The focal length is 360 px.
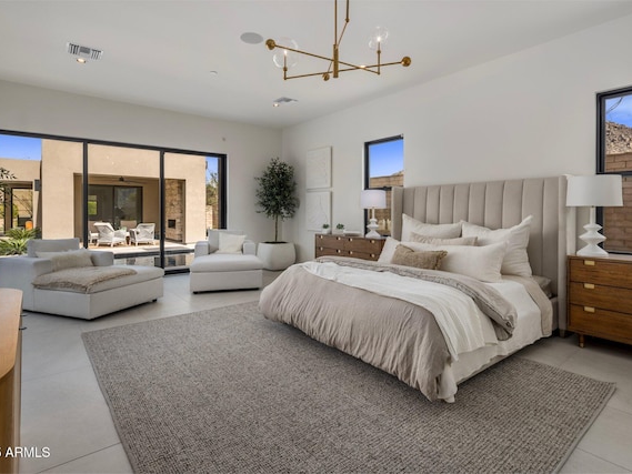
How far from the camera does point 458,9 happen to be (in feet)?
10.2

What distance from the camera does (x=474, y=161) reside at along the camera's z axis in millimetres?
4301

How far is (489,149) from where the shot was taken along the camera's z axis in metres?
4.17

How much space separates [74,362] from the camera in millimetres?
2809

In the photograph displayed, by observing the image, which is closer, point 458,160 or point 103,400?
point 103,400

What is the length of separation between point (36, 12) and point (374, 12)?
3.05 m

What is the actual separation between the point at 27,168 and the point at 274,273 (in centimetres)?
414

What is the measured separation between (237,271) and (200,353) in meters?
2.31

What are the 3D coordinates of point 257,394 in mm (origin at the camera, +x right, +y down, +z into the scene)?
(-368, 992, 2274)

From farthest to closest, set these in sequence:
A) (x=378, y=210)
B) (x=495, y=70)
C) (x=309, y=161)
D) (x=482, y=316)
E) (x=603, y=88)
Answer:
(x=309, y=161), (x=378, y=210), (x=495, y=70), (x=603, y=88), (x=482, y=316)

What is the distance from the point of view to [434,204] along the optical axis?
452 centimetres

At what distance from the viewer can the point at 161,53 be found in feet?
13.4

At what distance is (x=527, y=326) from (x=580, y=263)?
2.56 ft

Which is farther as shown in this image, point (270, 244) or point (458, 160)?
point (270, 244)

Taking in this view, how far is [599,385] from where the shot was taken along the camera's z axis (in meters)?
2.35

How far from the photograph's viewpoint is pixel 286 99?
5.62 m

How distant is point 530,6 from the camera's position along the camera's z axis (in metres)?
3.04

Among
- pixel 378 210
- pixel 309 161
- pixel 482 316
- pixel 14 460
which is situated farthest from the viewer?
pixel 309 161

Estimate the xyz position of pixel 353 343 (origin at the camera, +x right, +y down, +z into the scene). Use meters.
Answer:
(0.27, 0.77, 2.58)

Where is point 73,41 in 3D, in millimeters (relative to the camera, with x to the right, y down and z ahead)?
(-2528, -2044, 3833)

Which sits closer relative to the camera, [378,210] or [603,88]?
[603,88]

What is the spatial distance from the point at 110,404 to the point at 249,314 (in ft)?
6.28

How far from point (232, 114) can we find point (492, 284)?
17.7 ft
